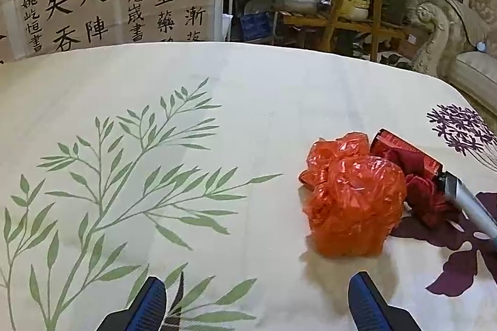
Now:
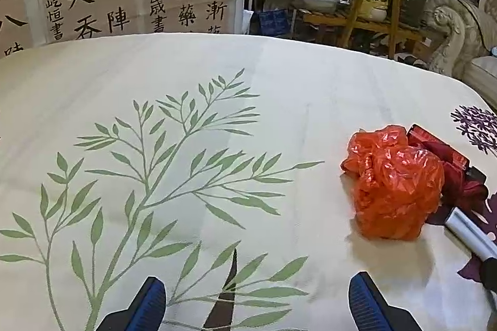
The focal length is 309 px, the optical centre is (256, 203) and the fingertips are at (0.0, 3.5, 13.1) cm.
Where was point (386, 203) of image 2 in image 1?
[338, 221]
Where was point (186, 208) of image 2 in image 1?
[136, 230]
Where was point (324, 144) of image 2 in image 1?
[284, 156]
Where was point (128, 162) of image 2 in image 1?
[85, 183]
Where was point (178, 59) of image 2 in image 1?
[143, 72]
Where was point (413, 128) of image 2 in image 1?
[381, 133]
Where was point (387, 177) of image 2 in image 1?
[338, 193]
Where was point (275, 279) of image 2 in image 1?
[221, 302]
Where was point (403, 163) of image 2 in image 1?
[359, 176]
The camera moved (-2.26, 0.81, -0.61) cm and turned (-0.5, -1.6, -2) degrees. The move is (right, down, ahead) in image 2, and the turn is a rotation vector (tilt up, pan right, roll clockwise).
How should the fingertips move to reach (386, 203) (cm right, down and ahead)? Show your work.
In image 1: (338, 221)
Lens distortion: too large to triangulate
Estimated depth ≈ 14.2 cm
Right of the camera ≈ 6.4 cm
Down from the camera ≈ 0.0 cm
From the fingertips = (right, down, depth) - fingertips = (6.4, 0.0, 14.2) - (0.0, 3.5, 13.1) = (6.4, -3.5, 1.1) cm
Would closing now pinch that exact spot? no
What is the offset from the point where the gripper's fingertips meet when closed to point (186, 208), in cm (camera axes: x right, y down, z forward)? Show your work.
In image 1: (136, 230)
Lens distortion: too large to triangulate
Estimated depth ≈ 16.8 cm
Right of the camera = (x - centre x) * depth / focal length = (186 - 256) * 16.8 / 309 = -3.8 cm
Down from the camera = (y - centre y) * depth / focal length = (208 - 203) * 16.8 / 309 = 0.3 cm
From the fingertips = (right, down, depth) - fingertips = (-3.8, 0.3, 16.8) - (0.0, 3.5, 13.1) = (-3.8, -3.2, 3.7) cm
Would closing now pinch that exact spot? no
